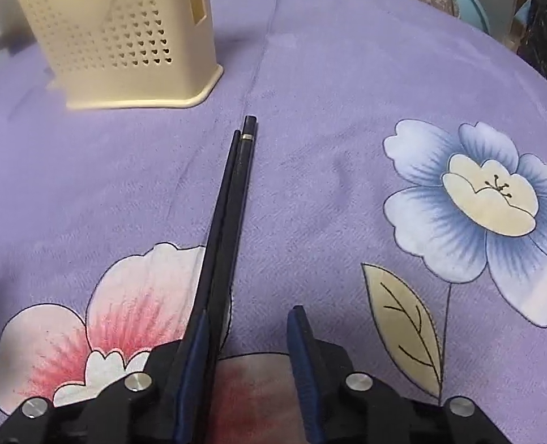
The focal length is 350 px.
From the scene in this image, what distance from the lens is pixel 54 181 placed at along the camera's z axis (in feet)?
0.630

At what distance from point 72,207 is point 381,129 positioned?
191 millimetres

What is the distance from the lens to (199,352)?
9.3 centimetres

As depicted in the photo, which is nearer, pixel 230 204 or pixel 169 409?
pixel 169 409

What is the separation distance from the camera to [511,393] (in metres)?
0.104

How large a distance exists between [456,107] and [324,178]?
12.7 centimetres

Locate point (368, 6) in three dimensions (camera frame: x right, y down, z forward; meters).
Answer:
(0.118, -0.258, 0.349)

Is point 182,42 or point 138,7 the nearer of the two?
point 138,7

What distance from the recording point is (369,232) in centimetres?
15.7

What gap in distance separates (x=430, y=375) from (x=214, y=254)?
103 mm

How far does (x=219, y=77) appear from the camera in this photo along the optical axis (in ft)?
0.822

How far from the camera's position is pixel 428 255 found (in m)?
0.147

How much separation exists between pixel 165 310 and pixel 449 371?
118 mm

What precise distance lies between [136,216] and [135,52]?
0.117 m

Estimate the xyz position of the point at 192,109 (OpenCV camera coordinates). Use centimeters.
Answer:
(-5.5, -7.8, 22.7)

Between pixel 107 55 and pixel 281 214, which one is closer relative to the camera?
pixel 281 214

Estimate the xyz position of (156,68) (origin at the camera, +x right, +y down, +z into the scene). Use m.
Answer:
(-0.077, -0.105, 0.210)

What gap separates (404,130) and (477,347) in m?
0.136

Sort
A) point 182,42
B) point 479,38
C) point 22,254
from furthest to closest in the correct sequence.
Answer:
point 479,38 → point 182,42 → point 22,254

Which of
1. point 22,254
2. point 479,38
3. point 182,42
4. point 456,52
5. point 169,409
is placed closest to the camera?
point 169,409

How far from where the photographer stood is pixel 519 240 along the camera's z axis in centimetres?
14.8

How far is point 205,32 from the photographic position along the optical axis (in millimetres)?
217

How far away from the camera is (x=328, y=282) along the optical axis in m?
0.142
